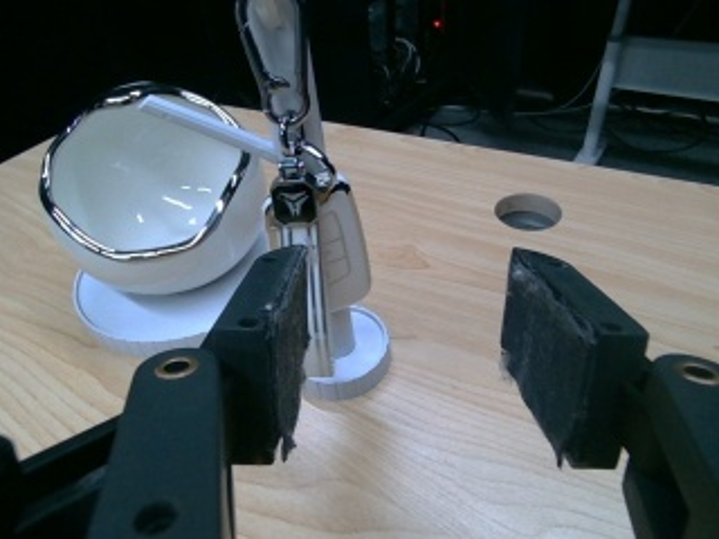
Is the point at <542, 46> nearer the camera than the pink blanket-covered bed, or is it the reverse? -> Not in this picture
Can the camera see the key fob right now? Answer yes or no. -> Yes
